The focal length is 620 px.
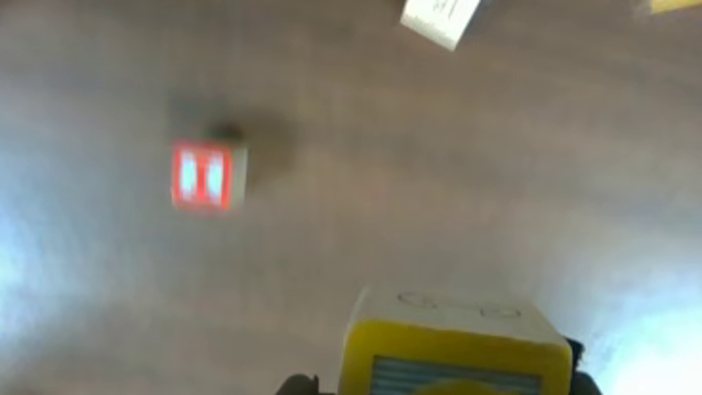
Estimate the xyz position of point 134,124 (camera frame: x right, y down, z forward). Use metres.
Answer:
(-0.121, -0.041, 0.359)

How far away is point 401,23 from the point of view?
324mm

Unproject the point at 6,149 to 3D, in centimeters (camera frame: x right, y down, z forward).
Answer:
(-19.8, -2.8, 37.3)

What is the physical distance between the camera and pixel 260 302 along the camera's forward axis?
1.234ft

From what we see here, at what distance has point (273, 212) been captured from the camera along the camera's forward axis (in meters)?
0.361

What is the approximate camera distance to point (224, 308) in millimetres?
380

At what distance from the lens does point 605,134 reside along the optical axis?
0.324 metres

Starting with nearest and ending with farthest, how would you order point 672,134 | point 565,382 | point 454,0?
point 565,382
point 454,0
point 672,134

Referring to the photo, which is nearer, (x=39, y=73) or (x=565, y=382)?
(x=565, y=382)

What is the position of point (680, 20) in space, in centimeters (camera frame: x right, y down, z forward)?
(17.0, -9.2, 30.4)

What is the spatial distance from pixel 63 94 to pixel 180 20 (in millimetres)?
81

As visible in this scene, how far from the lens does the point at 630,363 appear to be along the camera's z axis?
1.162 ft

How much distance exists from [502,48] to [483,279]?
130mm

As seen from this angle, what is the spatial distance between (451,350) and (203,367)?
1.142 feet

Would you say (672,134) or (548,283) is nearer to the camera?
(672,134)

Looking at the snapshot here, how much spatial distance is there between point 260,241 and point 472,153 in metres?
0.132

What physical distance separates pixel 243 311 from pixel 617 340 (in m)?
0.222

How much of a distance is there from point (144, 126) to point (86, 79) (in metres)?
0.040

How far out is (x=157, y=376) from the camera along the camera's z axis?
398 mm

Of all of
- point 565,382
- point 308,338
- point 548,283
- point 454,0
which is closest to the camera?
point 565,382

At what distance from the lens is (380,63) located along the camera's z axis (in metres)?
0.331

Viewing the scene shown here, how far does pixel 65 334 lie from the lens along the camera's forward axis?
399mm

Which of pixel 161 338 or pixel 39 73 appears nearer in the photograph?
pixel 39 73
